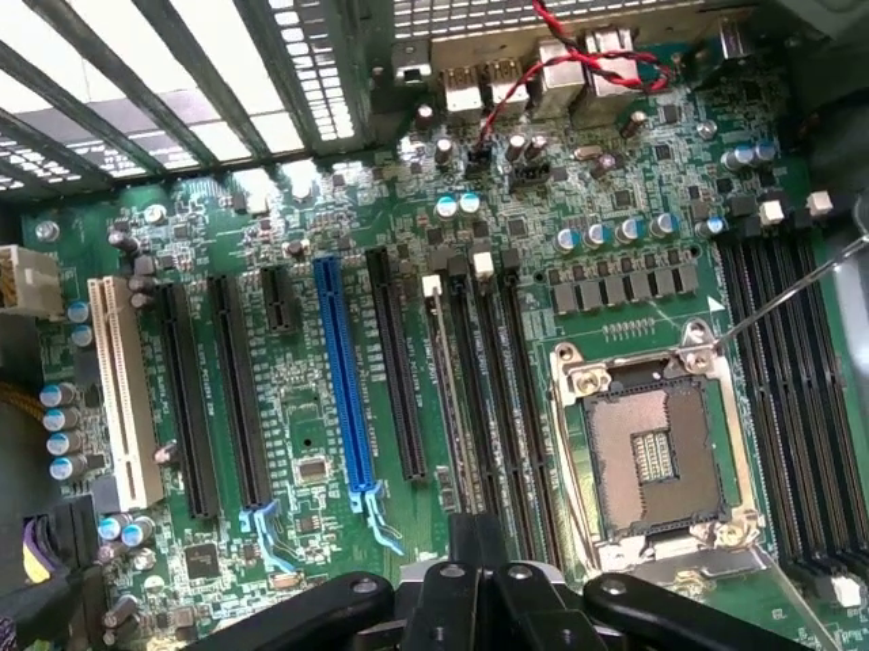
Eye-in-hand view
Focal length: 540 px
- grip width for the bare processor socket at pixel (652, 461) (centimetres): 5
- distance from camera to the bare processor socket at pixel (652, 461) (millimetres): 216
